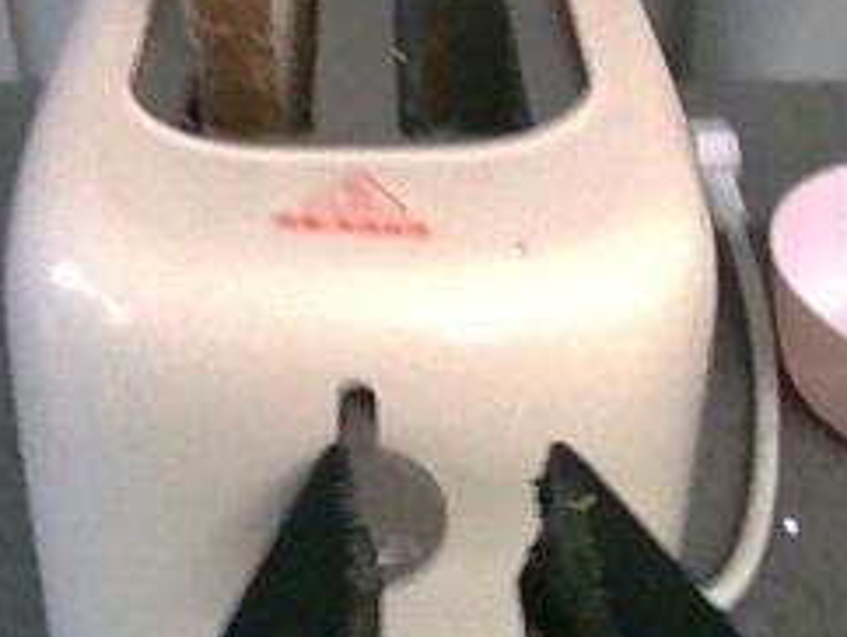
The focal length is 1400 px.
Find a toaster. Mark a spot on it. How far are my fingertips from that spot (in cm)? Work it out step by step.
Where the fingertips would meet: at (418, 465), depth ≈ 10.2 cm
Toaster: at (456, 274), depth ≈ 21.1 cm
Forward = object depth − fingertip depth = 21.1 − 10.2 = 10.9 cm
Right of the fingertips ≈ 1.5 cm
Down from the fingertips ≈ -0.6 cm
Distance = √(forward² + right² + down²) = √(10.9² + 1.5² + (-0.6)²) = 11.0 cm
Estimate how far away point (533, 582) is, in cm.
9.0
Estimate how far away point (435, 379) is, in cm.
20.8
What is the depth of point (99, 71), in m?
0.263
